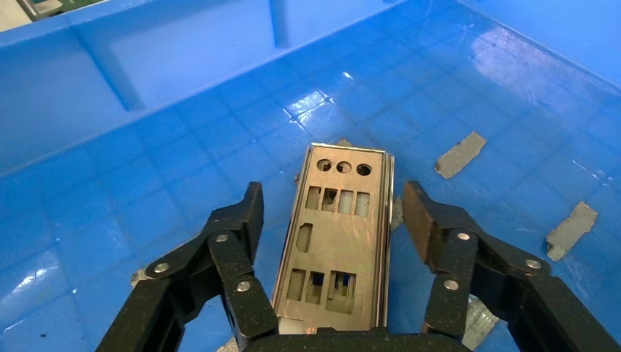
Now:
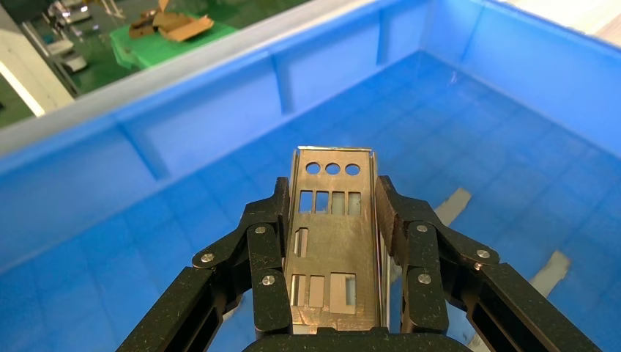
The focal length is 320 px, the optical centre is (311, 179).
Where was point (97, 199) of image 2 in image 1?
[54, 128]
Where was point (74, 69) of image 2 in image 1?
hidden
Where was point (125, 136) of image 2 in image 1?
[86, 51]
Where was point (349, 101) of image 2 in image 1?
[351, 40]
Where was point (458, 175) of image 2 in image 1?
[471, 120]
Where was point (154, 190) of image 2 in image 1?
[125, 124]
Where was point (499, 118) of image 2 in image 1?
[518, 63]
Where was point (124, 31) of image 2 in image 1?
out of view
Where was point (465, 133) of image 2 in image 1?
[479, 78]
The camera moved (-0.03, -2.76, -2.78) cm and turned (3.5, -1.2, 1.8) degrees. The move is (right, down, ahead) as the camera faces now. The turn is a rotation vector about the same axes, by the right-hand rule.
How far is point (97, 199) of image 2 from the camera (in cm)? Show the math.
Match in image 1: (54, 128)
Lens distortion: small
Corrected for the turn = (54, 128) rotated by (-3.5, 1.2, -1.8) degrees = (65, 156)
Disparity in y = 156 − 199 = -43 px
Pixels from centre = 156 − 179 = -23 px
Depth = (focal length × move down − pixels from centre × move ahead) / disparity = (320 × (-2.76) − (-23) × (-2.78)) / (-43) = (-883.2 − 63.94) / (-43) = -947.14 / (-43) = 22.0 cm
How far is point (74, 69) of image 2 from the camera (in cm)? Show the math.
Match in image 1: hidden, so can't triangulate
Depth by eye ≈ 204.3 cm
